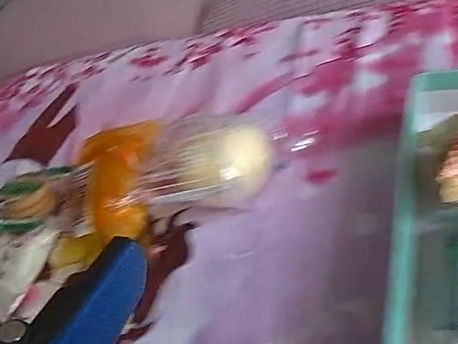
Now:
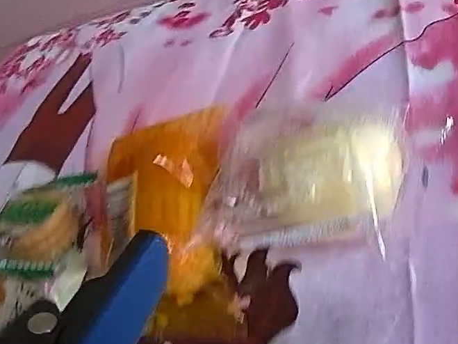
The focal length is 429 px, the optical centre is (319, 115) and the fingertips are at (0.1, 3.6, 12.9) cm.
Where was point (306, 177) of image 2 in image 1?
[192, 158]
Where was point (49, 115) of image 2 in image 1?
[41, 128]
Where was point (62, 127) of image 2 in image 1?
[51, 136]
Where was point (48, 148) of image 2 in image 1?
[39, 150]
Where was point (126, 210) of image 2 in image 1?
[89, 181]
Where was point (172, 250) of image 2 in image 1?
[114, 206]
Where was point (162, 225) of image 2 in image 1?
[111, 192]
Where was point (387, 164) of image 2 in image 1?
[249, 154]
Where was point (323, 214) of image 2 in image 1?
[201, 182]
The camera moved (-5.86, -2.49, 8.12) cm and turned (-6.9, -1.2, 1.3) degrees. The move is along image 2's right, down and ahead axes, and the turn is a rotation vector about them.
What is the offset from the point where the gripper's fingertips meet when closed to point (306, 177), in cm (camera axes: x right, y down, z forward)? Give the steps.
In image 1: (192, 158)
Lens distortion: small
With the camera's turn undone = (192, 158) rotated by (6.9, 1.2, -1.3) degrees = (203, 109)
Parallax in x = 203 − 306 = -103 px
Pixels from centre = 203 − 319 = -116 px
Depth = (focal length × move right − pixels from centre × move ahead) ÷ parallax = (429 × (-5.86) − (-116) × 8.12) ÷ (-103) = (-2513.94 − (-941.92)) ÷ (-103) = -1572.02 ÷ (-103) = 15.3 cm
Right of the camera = (x − centre x) × depth ÷ focal length = (306 − 319) × 15.3 ÷ 429 = -0.5 cm
Down from the camera = (y − centre y) × depth ÷ focal length = (177 − 115) × 15.3 ÷ 429 = 2.2 cm
Offset = (right, down, depth) − fingertips = (-0.5, 2.2, 15.3) − (0.1, 3.6, 12.9) = (-0.6, -1.4, 2.4) cm
Would closing now pinch that exact spot? no
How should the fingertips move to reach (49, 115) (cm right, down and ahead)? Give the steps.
In image 1: (41, 128)
Lens distortion: too large to triangulate
Depth by eye ≈ 28.0 cm
Right of the camera ≈ -20.5 cm
Down from the camera ≈ 0.0 cm
Offset = (right, down, depth) − fingertips = (-20.5, 0.0, 28.0) − (0.1, 3.6, 12.9) = (-20.6, -3.6, 15.1) cm
Would closing now pinch that exact spot? no
